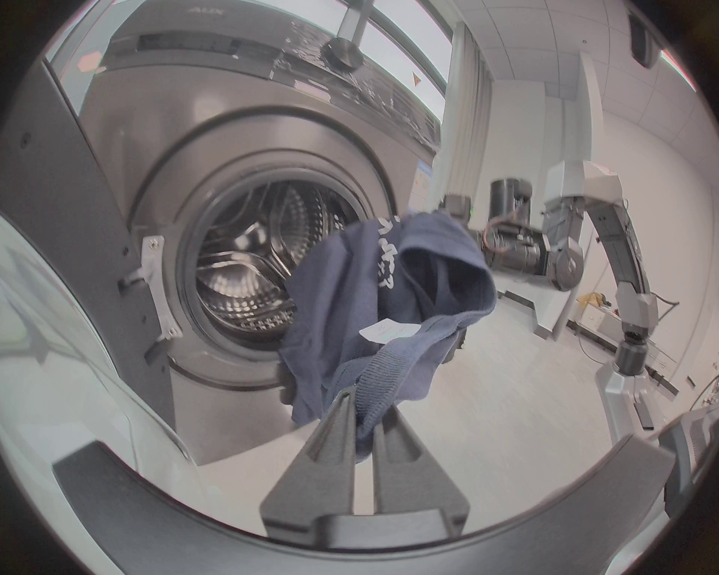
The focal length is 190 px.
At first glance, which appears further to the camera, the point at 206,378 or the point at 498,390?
the point at 498,390

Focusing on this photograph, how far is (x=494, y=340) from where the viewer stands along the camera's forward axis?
1.133 metres

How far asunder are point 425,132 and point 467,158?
184.5 cm

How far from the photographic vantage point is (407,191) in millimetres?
363

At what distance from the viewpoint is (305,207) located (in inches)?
21.74

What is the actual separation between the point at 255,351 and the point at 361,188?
0.322m

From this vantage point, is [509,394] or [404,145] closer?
[404,145]

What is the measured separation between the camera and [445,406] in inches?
24.35

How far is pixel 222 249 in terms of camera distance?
0.432 m

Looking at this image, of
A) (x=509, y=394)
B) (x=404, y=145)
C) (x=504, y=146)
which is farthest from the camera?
(x=504, y=146)

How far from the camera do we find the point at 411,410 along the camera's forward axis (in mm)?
589

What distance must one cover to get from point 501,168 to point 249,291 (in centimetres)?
278.4

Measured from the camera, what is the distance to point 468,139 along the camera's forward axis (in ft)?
4.718

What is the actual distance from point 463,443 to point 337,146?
833 millimetres

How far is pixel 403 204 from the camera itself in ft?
1.219

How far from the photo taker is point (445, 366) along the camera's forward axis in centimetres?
83.8

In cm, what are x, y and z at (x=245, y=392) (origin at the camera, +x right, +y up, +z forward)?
(-20.2, -18.9, 28.9)

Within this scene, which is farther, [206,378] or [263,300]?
[263,300]

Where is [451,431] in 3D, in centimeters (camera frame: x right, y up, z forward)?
(31.0, -48.5, 51.7)

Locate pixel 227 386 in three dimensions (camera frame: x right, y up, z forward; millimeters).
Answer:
(-221, -167, 264)

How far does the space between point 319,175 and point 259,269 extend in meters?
0.381

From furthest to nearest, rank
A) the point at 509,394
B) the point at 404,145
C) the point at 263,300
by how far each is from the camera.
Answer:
1. the point at 509,394
2. the point at 263,300
3. the point at 404,145

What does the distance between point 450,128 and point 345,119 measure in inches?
66.69
